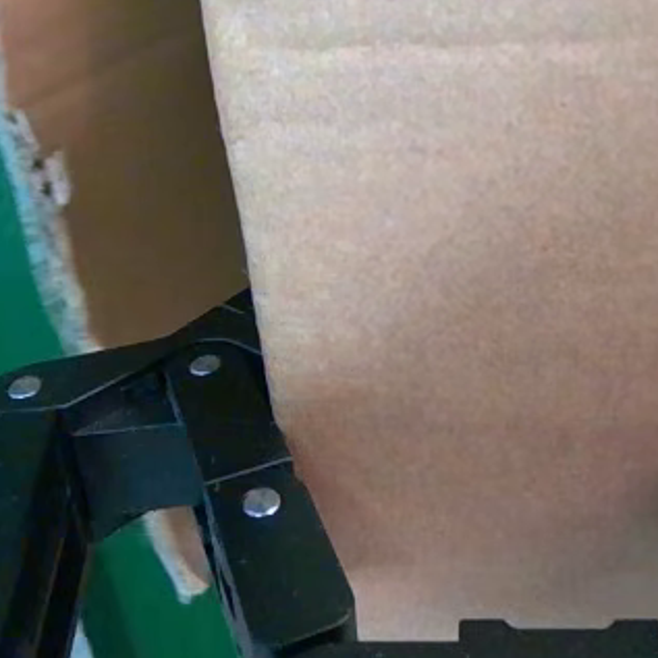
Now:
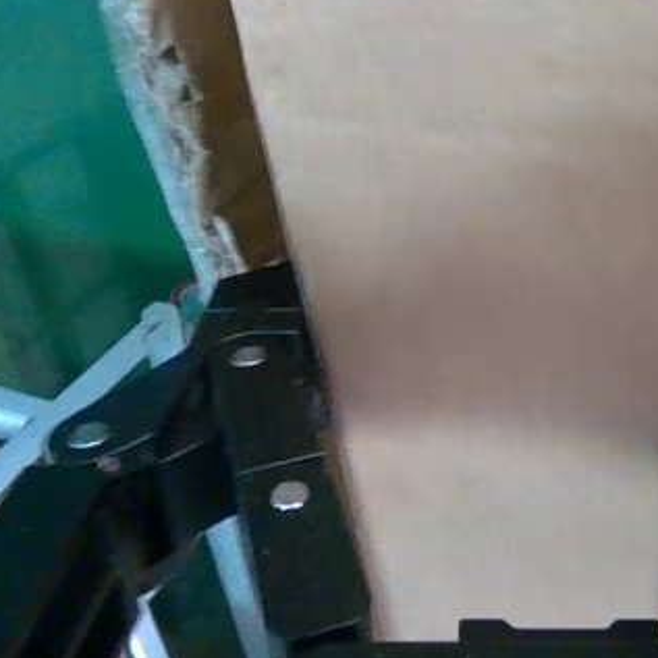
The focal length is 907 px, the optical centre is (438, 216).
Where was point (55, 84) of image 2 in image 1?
out of view
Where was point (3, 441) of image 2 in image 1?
out of view
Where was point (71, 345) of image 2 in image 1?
out of view
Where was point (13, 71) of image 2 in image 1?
out of view
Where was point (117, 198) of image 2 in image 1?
out of view
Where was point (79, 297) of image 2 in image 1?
out of view
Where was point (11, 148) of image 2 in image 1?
out of view
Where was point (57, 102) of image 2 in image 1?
out of view
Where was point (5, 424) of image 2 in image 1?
out of view
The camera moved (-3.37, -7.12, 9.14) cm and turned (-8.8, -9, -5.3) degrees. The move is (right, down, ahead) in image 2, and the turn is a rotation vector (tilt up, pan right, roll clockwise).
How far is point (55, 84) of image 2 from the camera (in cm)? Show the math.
Match in image 1: out of view, so can't triangulate
Estimated depth ~ 153.7 cm
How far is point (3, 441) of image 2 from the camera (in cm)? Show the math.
Match in image 1: out of view, so can't triangulate
Estimated depth ~ 119.4 cm
